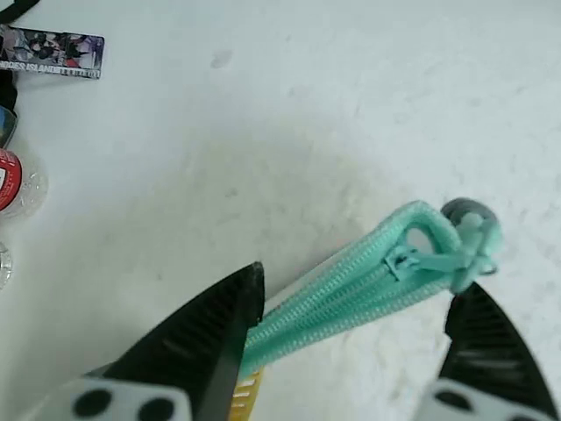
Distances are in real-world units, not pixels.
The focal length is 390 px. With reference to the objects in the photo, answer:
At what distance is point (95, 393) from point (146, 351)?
17mm

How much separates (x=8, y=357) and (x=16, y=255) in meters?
0.098

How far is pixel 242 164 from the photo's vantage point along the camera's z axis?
365 mm

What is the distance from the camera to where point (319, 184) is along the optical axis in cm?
34.4

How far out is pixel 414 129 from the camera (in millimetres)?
336

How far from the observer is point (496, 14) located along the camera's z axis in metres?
0.343

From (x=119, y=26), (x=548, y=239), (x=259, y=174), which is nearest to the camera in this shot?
(x=548, y=239)

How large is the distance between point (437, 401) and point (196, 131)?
0.350 metres

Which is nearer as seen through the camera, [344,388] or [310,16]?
[344,388]

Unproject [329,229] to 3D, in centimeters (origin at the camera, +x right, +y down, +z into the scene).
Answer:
(3.4, 1.6, 33.3)

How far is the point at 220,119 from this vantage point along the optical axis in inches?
15.02

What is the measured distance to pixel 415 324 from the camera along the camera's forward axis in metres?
0.302

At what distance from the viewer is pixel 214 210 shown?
0.361m

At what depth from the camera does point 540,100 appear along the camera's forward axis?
0.319 meters

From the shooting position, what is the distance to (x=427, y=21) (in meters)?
0.356

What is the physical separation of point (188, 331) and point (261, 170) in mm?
270

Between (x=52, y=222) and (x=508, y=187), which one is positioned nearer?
(x=508, y=187)

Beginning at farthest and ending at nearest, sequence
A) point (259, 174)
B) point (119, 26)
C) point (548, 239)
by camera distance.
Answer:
point (119, 26), point (259, 174), point (548, 239)

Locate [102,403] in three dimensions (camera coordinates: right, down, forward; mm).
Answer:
(-34, 35, 72)

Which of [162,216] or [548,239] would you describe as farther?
[162,216]

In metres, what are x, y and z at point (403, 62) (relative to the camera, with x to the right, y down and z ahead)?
(0.102, -0.131, 0.352)

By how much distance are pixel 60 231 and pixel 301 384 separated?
0.275 meters

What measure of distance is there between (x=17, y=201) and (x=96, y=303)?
0.123 metres
